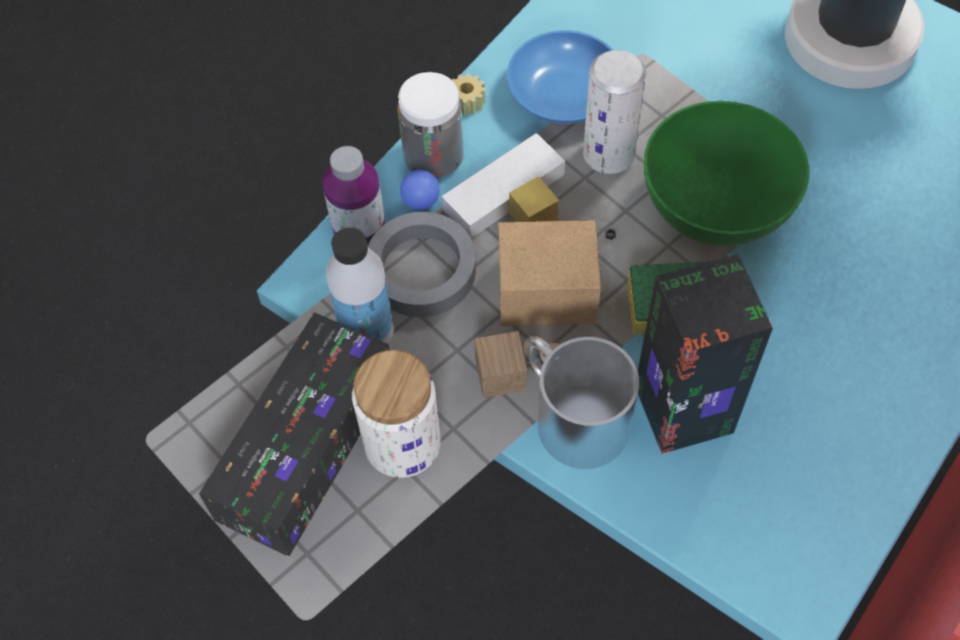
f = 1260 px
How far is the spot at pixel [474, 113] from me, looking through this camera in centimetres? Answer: 132.7 cm
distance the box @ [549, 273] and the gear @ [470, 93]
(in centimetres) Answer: 26.4 cm
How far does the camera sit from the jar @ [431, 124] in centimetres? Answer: 121.0 cm
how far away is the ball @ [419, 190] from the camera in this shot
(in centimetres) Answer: 123.8 cm
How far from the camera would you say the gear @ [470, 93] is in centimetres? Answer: 131.5 cm
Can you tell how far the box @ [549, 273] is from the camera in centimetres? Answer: 115.1 cm
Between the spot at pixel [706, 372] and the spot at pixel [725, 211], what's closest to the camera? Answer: the spot at pixel [706, 372]
